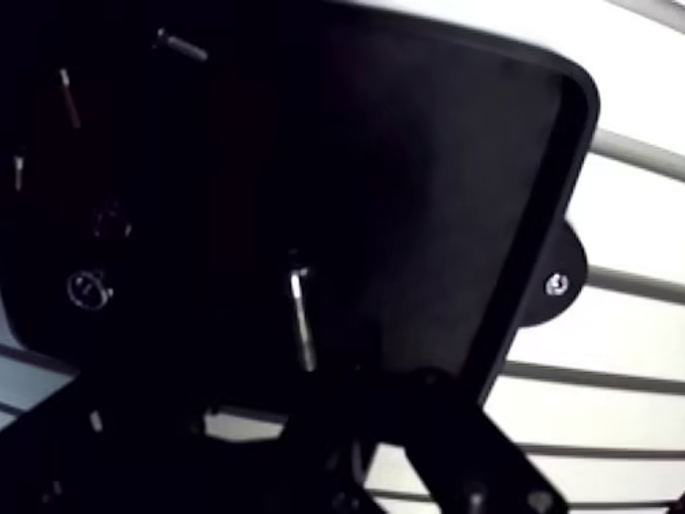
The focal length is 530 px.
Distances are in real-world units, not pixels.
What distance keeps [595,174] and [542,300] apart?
0.048 meters

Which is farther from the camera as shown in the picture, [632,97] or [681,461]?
[681,461]

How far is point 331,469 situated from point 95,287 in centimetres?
13.5

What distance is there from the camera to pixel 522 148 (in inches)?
6.04

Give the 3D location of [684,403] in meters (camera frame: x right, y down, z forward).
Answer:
(0.169, 0.073, 0.212)

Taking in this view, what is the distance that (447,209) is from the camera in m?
0.166

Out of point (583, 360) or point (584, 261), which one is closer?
point (584, 261)

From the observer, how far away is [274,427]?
233mm

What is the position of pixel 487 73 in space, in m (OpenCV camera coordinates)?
(0.042, -0.054, 0.143)

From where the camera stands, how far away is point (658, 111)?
0.146 metres

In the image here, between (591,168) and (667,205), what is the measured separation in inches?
1.42

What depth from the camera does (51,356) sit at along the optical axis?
20.2 centimetres

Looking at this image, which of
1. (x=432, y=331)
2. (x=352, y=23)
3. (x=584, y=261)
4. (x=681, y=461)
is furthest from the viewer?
(x=681, y=461)

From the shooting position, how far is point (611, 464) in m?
0.236

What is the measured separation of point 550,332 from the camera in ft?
0.636

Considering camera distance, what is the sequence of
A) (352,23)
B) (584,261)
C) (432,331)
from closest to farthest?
(352,23), (584,261), (432,331)

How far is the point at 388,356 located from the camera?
0.197 m

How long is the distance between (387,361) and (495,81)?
11.0cm

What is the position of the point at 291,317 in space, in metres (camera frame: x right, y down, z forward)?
(-0.018, 0.021, 0.185)

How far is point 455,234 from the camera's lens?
0.170m

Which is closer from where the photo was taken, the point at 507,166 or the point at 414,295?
the point at 507,166

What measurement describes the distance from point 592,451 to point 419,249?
0.520ft

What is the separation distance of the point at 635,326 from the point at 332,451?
154 mm
